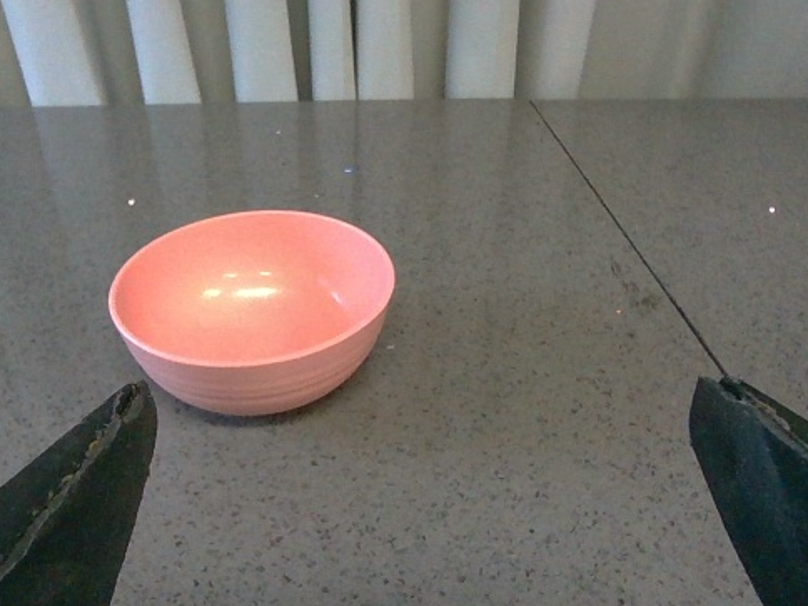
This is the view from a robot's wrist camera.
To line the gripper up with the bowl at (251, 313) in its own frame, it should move 0.066 m left and 0.156 m down.
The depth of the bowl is 0.385 m.
